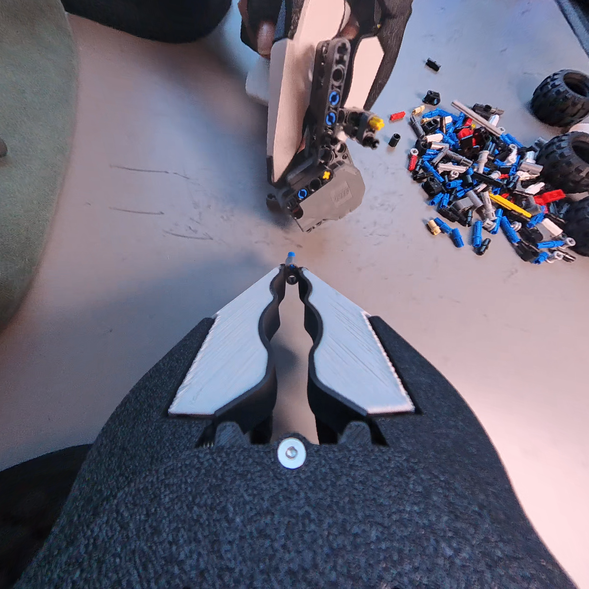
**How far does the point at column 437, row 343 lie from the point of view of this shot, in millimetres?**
173 millimetres

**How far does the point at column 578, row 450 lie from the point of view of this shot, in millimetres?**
161 millimetres

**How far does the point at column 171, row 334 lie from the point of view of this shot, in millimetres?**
157 millimetres

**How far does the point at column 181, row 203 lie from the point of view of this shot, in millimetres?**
185 millimetres

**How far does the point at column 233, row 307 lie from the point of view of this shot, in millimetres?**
101 millimetres

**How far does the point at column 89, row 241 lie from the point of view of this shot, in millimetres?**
169 millimetres

